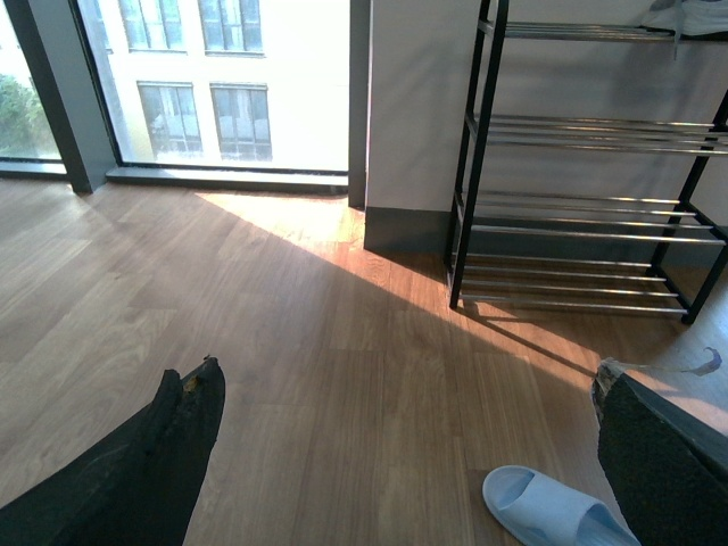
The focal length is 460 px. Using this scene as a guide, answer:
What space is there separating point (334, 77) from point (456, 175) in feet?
1.923

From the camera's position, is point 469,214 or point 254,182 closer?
point 469,214

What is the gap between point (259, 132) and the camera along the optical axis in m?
1.462

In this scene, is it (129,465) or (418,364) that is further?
(418,364)

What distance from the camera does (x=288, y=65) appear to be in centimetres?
134.7

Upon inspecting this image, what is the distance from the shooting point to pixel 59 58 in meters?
1.283

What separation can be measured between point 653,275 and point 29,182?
1935 mm

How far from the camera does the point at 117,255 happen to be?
44.65 inches

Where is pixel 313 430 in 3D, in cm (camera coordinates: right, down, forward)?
(-7.7, 23.5, 70.1)

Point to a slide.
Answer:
(546,505)

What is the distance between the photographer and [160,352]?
835mm

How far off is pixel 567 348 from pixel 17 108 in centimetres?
174.7

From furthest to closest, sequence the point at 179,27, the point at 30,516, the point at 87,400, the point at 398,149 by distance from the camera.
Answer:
the point at 179,27
the point at 398,149
the point at 87,400
the point at 30,516

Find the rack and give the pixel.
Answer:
(580, 217)

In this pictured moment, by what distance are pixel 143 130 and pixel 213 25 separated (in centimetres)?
42.1

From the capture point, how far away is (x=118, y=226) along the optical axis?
4.134 ft

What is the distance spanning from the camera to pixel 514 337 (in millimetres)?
875

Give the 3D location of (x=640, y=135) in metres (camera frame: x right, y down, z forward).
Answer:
(0.563, -0.289, 0.909)

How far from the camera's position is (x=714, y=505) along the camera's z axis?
0.223 ft
